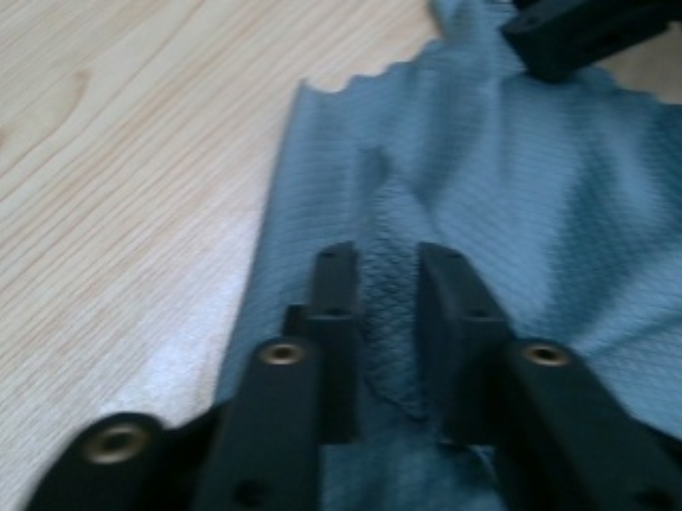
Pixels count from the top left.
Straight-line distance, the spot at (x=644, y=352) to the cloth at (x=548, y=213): 3.7 cm.
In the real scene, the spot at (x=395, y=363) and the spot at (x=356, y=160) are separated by 5.8 cm, point to point.
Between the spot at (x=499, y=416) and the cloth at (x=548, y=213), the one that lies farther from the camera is the cloth at (x=548, y=213).
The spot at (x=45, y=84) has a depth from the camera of 15.7 cm.
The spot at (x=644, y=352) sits 9.2 cm from the camera.
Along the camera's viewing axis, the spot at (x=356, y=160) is 12.7 cm out.
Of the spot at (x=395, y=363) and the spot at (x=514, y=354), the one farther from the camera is the spot at (x=395, y=363).
